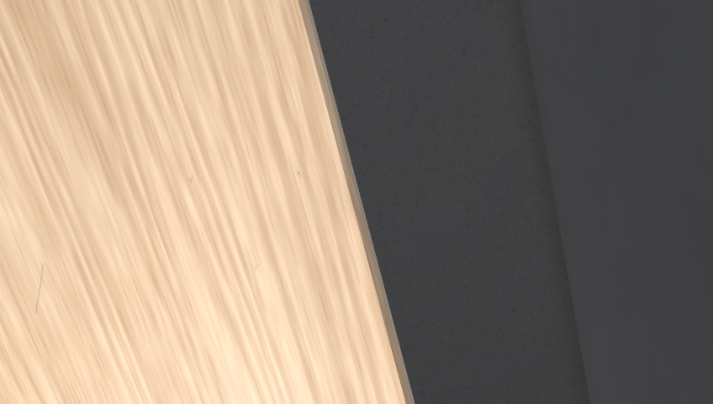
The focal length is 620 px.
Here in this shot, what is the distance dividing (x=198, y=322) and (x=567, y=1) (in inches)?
28.12

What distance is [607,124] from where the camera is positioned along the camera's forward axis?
2.469ft

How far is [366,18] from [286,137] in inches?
32.96

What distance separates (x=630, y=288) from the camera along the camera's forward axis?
0.816 meters

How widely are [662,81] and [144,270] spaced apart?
544 millimetres

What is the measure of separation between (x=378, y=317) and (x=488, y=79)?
86.4 cm

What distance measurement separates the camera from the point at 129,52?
0.627 feet

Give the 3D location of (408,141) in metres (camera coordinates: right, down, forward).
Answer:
(0.087, -0.102, 1.044)

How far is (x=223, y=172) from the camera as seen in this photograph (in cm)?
20.2

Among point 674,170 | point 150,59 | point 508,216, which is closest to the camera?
point 150,59

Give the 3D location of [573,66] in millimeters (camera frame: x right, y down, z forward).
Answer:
(288, -179, 822)

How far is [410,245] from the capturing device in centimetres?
109.4

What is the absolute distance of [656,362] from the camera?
31.06 inches

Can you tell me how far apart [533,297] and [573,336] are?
0.371 ft

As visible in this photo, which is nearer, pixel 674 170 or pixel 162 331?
pixel 162 331

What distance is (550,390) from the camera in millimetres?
1177

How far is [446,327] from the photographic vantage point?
1138 millimetres

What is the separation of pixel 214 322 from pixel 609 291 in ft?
2.664

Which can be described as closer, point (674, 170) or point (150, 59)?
point (150, 59)

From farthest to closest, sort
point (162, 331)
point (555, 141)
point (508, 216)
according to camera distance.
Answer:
1. point (508, 216)
2. point (555, 141)
3. point (162, 331)

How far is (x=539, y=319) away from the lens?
113.7cm

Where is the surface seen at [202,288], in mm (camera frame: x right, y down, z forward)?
(-53, 30, 213)
